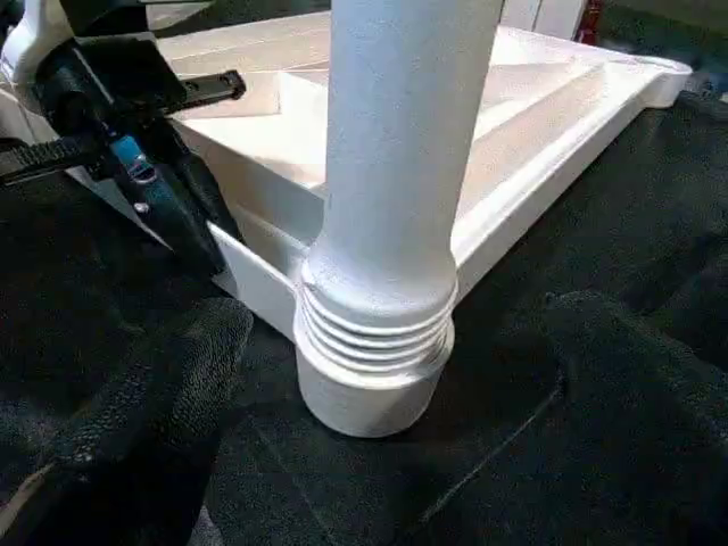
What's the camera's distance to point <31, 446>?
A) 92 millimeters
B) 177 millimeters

B

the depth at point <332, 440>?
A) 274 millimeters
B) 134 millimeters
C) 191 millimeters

C

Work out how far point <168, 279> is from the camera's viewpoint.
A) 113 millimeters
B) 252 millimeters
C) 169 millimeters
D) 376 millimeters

B

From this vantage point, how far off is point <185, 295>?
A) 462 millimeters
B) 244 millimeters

B

